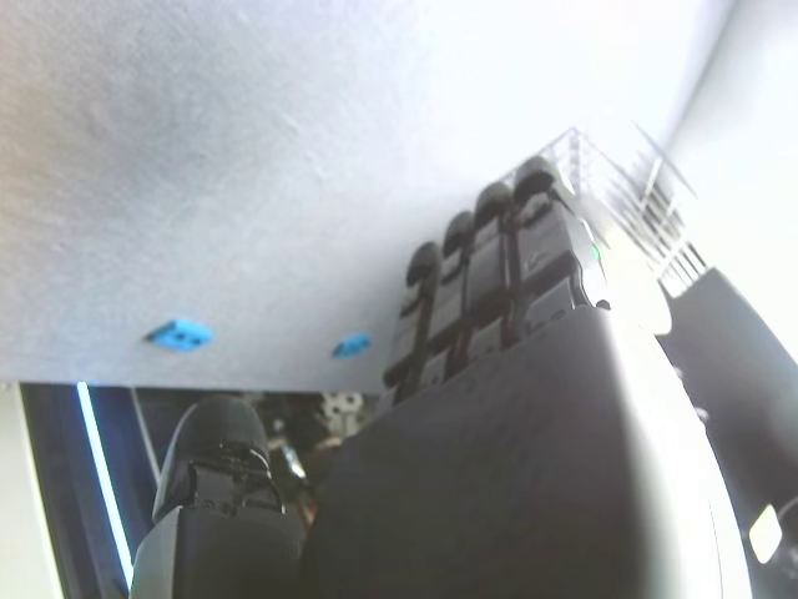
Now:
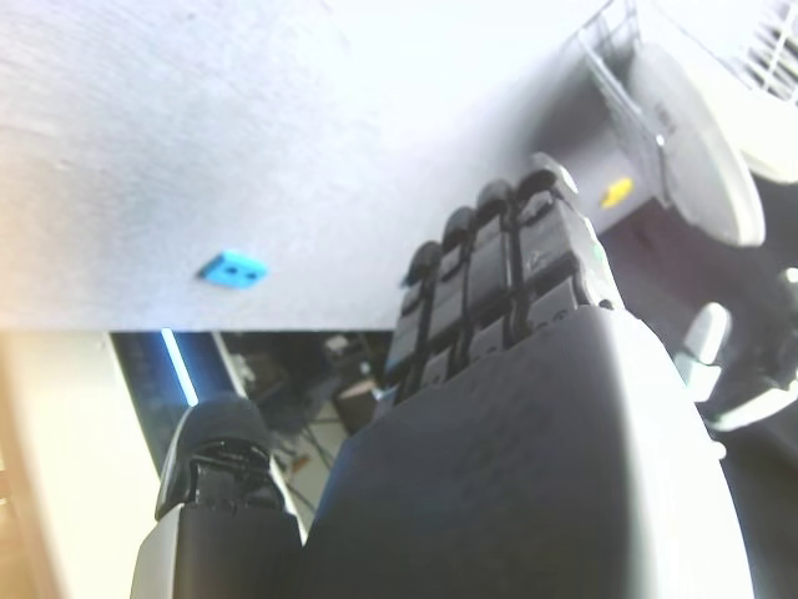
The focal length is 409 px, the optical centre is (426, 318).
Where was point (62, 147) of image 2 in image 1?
[63, 234]
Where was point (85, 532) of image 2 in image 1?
out of view
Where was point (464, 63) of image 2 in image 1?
[408, 197]
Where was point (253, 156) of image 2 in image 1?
[224, 249]
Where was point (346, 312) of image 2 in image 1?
[276, 375]
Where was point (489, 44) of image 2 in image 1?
[428, 187]
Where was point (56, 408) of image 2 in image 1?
out of view
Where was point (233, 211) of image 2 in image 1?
[195, 288]
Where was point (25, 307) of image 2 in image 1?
out of view
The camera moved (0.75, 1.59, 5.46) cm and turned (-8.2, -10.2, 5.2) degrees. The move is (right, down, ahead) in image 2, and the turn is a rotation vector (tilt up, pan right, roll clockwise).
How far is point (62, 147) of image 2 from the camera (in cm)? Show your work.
In image 1: (63, 234)
Lens distortion: small
Without the rotation = (63, 234) rotated by (8.2, 10.2, -5.2) degrees = (160, 213)
Shift in x = 160 − 62 = 98 px
Pixels from centre = 160 − 426 = -266 px
Depth = (focal length × move right − pixels from centre × move ahead) / shift = (409 × 0.75 − (-266) × 5.46) / 98 = (306.75 − (-1452.36)) / 98 = 1759.11 / 98 = 18.0 cm
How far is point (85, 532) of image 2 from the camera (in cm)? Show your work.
In image 1: out of view, so can't triangulate
Depth ≈ 41.8 cm
